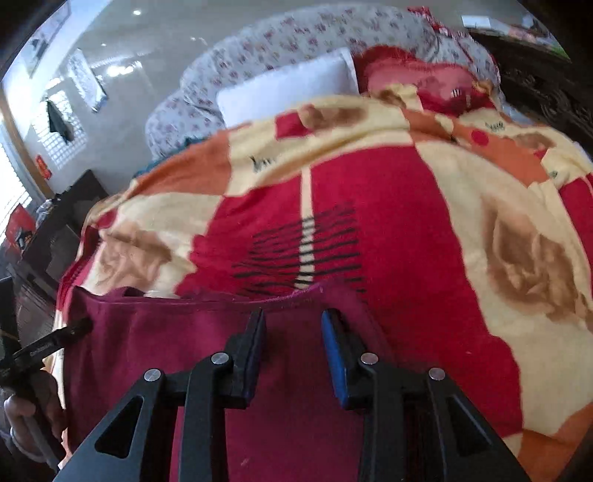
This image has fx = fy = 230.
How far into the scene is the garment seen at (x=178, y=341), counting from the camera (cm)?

13.7

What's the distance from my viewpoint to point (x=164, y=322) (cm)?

14.7

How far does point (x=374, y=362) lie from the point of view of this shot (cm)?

7.5

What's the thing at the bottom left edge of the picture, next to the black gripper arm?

A hand holding a black device

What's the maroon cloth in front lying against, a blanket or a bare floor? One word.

Blanket

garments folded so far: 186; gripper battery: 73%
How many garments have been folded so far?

186 garments have been folded so far.

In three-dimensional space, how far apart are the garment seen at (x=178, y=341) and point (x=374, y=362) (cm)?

12.8

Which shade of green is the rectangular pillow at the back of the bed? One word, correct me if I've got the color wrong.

White

